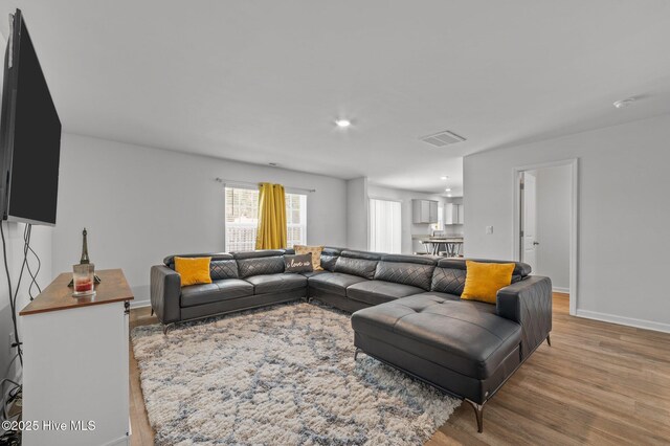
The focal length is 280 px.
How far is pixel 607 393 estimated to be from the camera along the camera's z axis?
6.55 feet

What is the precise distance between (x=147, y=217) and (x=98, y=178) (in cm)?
77

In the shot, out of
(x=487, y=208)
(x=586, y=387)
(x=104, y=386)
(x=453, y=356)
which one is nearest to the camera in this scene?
(x=104, y=386)

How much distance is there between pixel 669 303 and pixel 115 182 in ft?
23.3

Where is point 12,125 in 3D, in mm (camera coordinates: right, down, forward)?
(-1379, -418, 1188)

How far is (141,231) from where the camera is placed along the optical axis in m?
4.18

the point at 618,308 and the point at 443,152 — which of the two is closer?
the point at 618,308

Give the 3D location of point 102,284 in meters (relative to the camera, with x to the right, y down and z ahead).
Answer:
(-1.51, 0.40, 1.81)

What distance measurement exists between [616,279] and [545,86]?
2.69 m

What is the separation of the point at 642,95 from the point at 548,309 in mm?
2218

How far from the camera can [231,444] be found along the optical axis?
152 centimetres

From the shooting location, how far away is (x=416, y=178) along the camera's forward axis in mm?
6926

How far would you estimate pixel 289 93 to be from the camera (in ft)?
8.53

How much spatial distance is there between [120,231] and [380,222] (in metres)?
6.26

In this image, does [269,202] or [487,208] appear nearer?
[487,208]

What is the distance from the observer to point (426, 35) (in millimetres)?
1800

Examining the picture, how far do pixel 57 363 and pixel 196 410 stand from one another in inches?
33.3

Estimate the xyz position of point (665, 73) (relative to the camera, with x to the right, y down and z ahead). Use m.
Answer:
(2.70, -1.22, 2.27)

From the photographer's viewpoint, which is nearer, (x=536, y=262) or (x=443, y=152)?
(x=443, y=152)

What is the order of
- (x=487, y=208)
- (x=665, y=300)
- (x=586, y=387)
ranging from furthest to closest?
(x=487, y=208) > (x=665, y=300) > (x=586, y=387)

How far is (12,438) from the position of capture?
53.1 inches

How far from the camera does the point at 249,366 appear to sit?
92.3 inches

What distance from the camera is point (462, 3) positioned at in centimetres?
155
